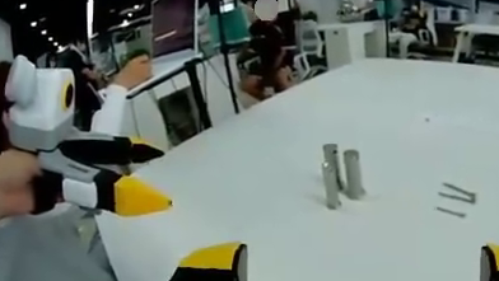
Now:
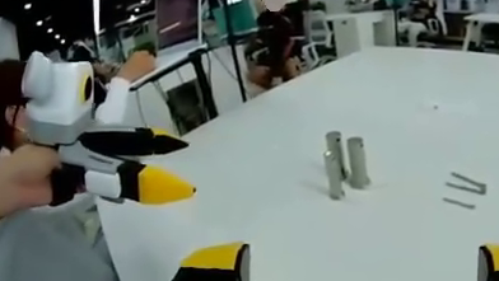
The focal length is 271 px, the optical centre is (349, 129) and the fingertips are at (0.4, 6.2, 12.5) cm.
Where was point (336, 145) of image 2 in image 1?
[333, 157]
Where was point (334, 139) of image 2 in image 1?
[331, 151]
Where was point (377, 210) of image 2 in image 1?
[373, 220]
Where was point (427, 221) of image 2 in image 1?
[420, 230]
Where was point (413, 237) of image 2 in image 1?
[407, 244]
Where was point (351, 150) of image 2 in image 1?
[347, 162]
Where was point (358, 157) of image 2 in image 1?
[353, 168]
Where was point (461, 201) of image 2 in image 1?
[452, 210]
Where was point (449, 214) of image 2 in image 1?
[441, 223]
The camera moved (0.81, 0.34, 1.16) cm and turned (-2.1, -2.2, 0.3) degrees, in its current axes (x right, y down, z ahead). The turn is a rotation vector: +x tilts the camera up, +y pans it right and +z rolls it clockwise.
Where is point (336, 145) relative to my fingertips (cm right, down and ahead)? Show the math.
In image 1: (333, 157)
Lens distortion: small
With the camera's turn undone = (333, 157) rotated by (2.1, 2.2, -0.3) degrees = (344, 147)
Shift in x = 344 - 336 = 8 px, too small to triangulate
Depth ≈ 33.9 cm
Right of the camera = (x - centre x) · depth / focal length = (336 - 349) · 33.9 / 271 = -1.6 cm
Down from the camera = (y - centre y) · depth / focal length = (145 - 129) · 33.9 / 271 = 2.0 cm
From the fingertips = (right, down, depth) - fingertips = (-1.6, 2.0, 33.9) - (0.4, 6.2, 12.5) = (-2.0, -4.2, 21.4) cm
Between the fingers? no
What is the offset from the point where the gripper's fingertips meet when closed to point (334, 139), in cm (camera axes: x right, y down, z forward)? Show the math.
In image 1: (331, 151)
Lens distortion: small
With the camera's turn undone = (331, 151) rotated by (2.1, 2.2, -0.3) degrees = (342, 141)
Shift in x = 342 - 334 = 8 px, too small to triangulate
Depth ≈ 33.6 cm
Right of the camera = (x - centre x) · depth / focal length = (334 - 349) · 33.6 / 271 = -1.9 cm
Down from the camera = (y - centre y) · depth / focal length = (139 - 129) · 33.6 / 271 = 1.2 cm
From the fingertips = (right, down, depth) - fingertips = (-1.9, 1.2, 33.6) - (0.4, 6.2, 12.5) = (-2.3, -5.0, 21.1) cm
Between the fingers? no
